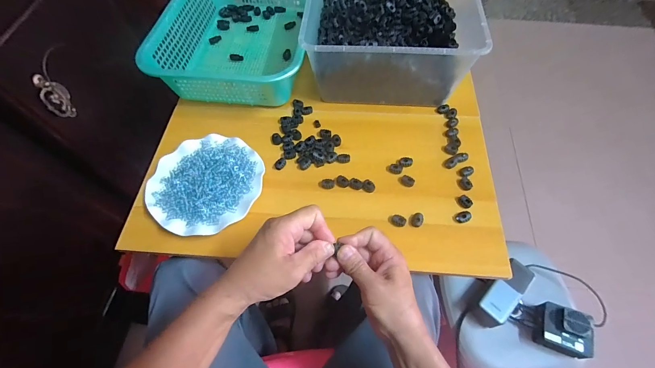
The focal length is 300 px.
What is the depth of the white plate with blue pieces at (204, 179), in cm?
50.3
